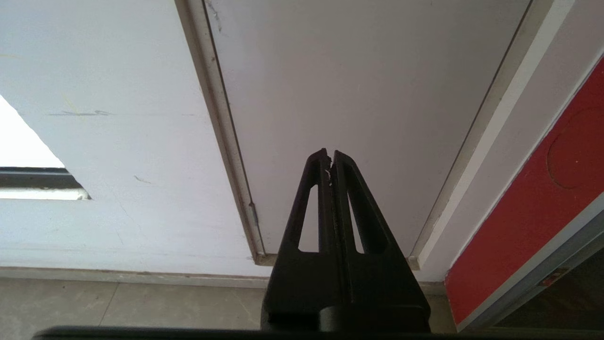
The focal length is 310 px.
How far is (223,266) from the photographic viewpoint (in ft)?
3.597

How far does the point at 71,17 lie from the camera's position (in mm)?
491

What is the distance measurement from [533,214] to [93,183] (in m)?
1.032

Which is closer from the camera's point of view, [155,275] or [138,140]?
[138,140]

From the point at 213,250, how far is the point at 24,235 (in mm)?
641

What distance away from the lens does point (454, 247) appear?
0.915 metres

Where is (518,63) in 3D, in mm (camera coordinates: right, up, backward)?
(379, 190, -534)

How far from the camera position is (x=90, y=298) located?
1183mm

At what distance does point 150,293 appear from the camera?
3.891ft

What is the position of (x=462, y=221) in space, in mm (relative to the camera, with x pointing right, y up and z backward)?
(430, -132, -821)

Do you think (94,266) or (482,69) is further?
(94,266)

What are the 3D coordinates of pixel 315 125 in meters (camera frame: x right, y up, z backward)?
(0.029, 0.100, -0.656)

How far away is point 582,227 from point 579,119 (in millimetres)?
183

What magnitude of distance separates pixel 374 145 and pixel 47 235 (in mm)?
1094

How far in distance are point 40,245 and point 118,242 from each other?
1.002 feet

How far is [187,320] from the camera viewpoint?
1119 millimetres

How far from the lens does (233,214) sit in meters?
0.858

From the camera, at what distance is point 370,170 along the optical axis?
741 mm

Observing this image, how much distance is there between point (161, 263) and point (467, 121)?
1.067 m

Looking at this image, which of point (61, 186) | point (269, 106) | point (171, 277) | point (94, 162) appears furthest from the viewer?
point (171, 277)

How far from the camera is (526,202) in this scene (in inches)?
25.25

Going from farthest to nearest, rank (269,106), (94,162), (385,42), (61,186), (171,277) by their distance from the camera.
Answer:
1. (171,277)
2. (61,186)
3. (94,162)
4. (269,106)
5. (385,42)
